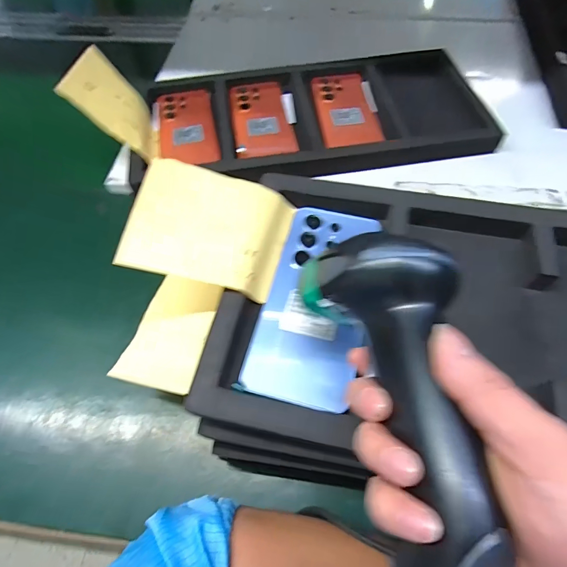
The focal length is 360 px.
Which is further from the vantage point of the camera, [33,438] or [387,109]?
[387,109]

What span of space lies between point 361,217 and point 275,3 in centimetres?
67.9

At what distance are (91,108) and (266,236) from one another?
311mm

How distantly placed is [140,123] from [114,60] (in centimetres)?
100.3

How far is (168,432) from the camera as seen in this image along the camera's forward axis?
1.142ft

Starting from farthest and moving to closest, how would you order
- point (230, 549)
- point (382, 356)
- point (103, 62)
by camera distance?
point (103, 62) → point (230, 549) → point (382, 356)

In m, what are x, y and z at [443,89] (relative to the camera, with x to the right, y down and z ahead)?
(0.240, -0.292, 0.547)

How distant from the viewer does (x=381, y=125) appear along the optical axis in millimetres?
519

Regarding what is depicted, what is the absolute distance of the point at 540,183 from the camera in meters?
0.485

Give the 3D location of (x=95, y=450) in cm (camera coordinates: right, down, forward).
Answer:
(-17.5, 15.5, 34.0)

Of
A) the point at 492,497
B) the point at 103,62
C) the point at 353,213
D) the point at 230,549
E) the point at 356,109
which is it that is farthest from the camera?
the point at 356,109

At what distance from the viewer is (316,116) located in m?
0.524

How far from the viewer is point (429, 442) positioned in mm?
144

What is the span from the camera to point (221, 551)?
240 millimetres

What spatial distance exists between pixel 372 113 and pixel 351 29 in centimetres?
30.4

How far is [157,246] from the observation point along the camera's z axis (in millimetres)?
265

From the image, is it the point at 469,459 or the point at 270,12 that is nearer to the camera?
the point at 469,459

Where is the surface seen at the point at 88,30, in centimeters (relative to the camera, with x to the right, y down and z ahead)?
(-40.7, -52.7, 75.9)

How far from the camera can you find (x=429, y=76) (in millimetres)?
560

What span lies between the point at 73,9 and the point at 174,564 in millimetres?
1894

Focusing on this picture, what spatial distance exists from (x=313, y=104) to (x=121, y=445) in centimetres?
50.0

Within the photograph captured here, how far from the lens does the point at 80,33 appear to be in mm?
748

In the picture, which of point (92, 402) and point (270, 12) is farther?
point (270, 12)
